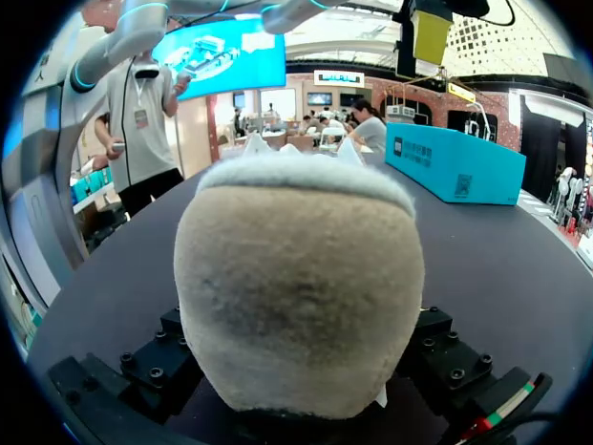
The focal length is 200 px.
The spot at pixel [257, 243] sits 44 millimetres from the camera.
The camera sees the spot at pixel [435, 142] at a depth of 313 millimetres.
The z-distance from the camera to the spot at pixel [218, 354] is 45 millimetres.
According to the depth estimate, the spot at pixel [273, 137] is 2569 millimetres from the camera.
